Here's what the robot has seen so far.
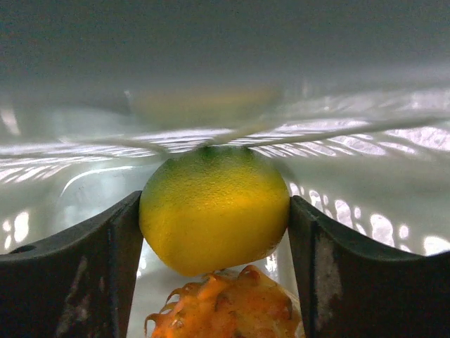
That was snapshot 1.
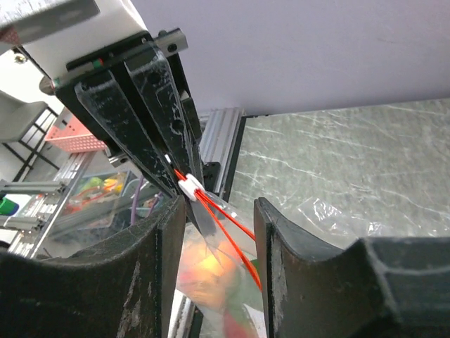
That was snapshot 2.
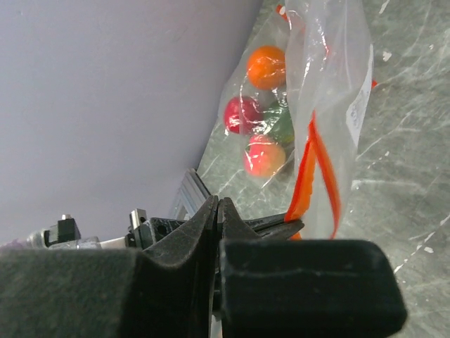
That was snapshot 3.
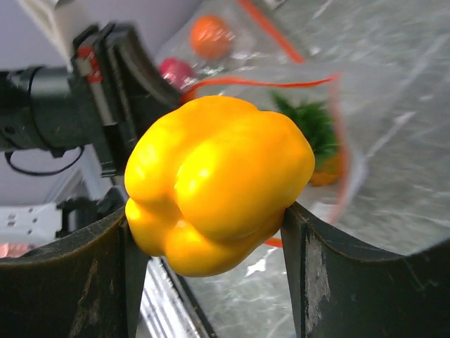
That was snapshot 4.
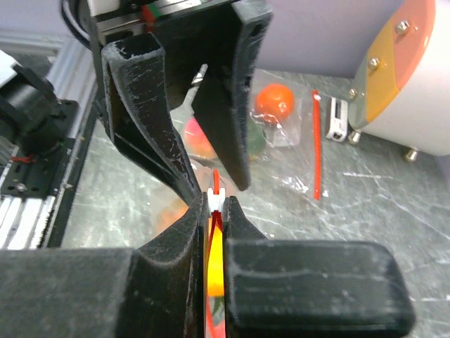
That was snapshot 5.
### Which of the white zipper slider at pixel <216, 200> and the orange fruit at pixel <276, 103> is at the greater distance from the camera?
The orange fruit sits farther back.

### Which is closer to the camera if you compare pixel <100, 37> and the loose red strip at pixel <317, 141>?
It's pixel <100, 37>.

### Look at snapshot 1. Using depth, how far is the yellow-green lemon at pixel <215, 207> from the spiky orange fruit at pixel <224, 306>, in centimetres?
That's roughly 4.8 cm.

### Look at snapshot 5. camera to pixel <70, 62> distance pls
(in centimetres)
57.9 cm or so.

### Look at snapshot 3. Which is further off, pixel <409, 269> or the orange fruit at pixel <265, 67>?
The orange fruit at pixel <265, 67> lies farther out.

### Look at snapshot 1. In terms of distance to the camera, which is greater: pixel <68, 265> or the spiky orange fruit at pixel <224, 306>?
That would be the spiky orange fruit at pixel <224, 306>.

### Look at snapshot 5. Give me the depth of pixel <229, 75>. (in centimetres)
That's 15.4 cm.

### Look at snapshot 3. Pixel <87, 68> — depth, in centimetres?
I'd say 53.9 cm.

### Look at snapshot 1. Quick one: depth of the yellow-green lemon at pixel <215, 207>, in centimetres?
Somewhere near 11.6 cm.

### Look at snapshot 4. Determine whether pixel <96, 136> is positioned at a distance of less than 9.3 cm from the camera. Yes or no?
No.

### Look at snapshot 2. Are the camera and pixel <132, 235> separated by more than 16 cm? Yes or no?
No.

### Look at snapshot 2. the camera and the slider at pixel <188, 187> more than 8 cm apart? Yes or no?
Yes.

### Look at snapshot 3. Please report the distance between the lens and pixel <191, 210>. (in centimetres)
Approximately 78.5 cm.

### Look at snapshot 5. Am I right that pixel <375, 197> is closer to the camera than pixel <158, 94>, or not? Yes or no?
No.

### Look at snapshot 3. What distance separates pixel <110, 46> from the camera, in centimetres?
Somewhere near 53.6 cm.

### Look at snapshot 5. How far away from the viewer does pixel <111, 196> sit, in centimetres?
Somewhere near 45.2 cm.

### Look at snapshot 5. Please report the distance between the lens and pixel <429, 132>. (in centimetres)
About 46.5 cm.

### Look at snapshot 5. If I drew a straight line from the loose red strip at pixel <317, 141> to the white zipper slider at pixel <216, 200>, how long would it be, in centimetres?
Close to 43.1 cm.

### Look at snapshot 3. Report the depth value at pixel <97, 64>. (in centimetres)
I'd estimate 54.3 cm.

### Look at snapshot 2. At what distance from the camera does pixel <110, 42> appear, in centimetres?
15.2 cm.

